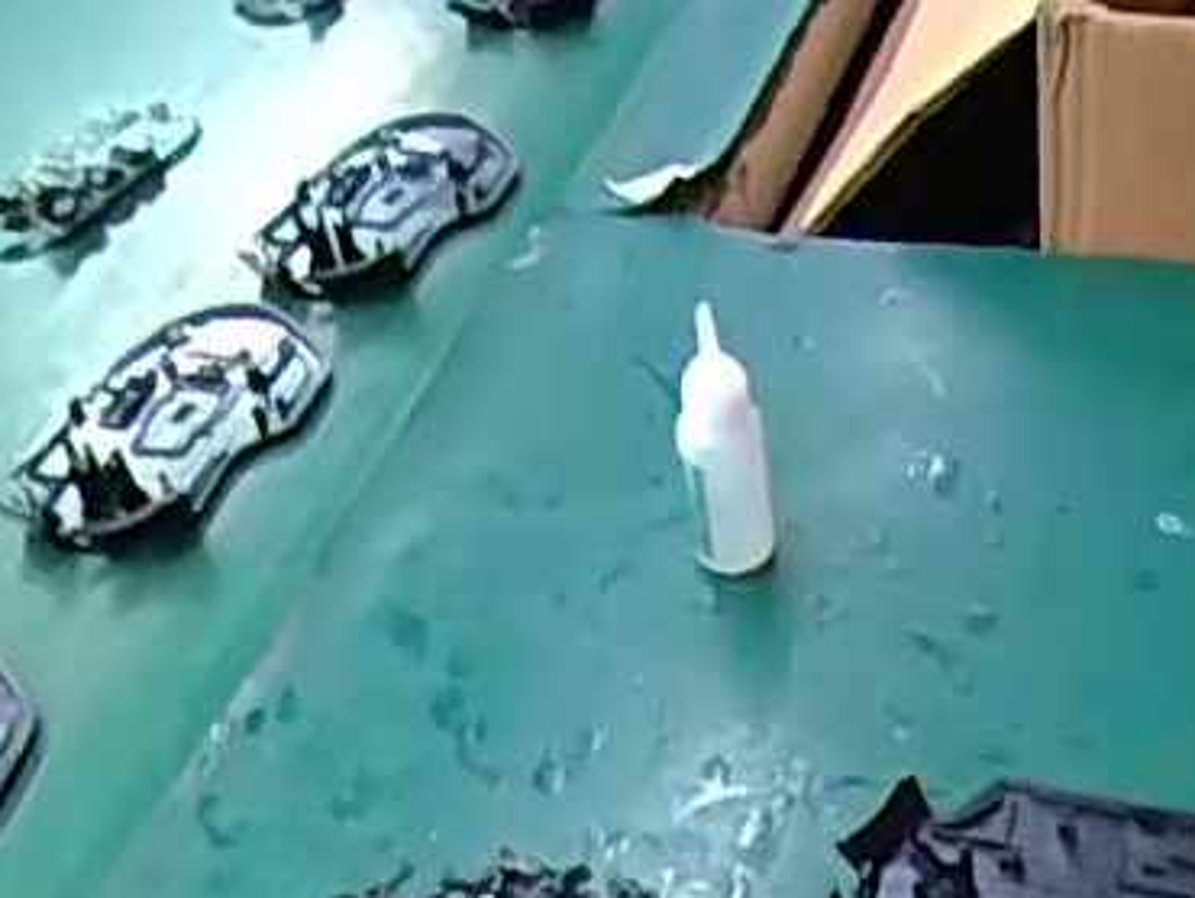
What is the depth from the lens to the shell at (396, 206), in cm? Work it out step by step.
Opposite edges: (278, 289), (488, 127)
Physical size across the line of sight ≈ 9.3 cm
Apparent size = √((488 - 278)² + (289 - 127)²) = 265 px
Focal length ≈ 1820 px
Distance = focal length × physical size / apparent size = 1820 × 9.3 / 265 = 63.9 cm
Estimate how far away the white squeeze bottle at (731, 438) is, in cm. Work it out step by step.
Opposite edges: (695, 306), (748, 574)
Physical size across the line of sight ≈ 6.9 cm
Apparent size = √((748 - 695)² + (574 - 306)²) = 273 px
Distance = focal length × physical size / apparent size = 1820 × 6.9 / 273 = 46.0 cm
